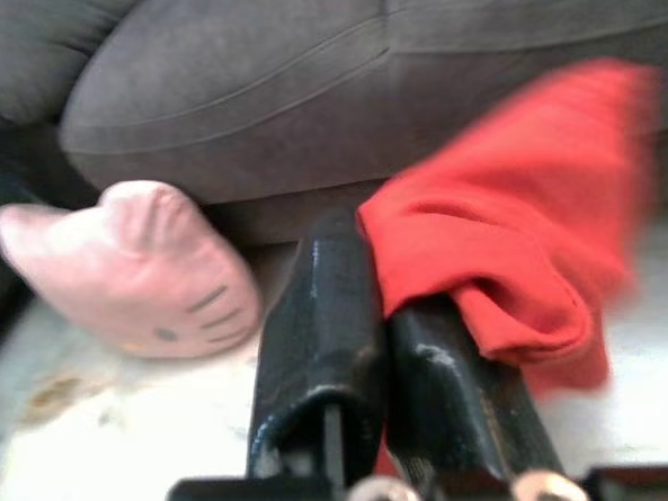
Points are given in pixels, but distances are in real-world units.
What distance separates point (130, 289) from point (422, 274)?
70.2 centimeters
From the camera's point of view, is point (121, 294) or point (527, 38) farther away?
Point (121, 294)
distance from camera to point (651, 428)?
48.1 centimeters
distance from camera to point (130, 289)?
68.4 centimeters
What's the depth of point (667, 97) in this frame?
39.7 centimeters
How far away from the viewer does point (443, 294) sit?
6.2 centimeters
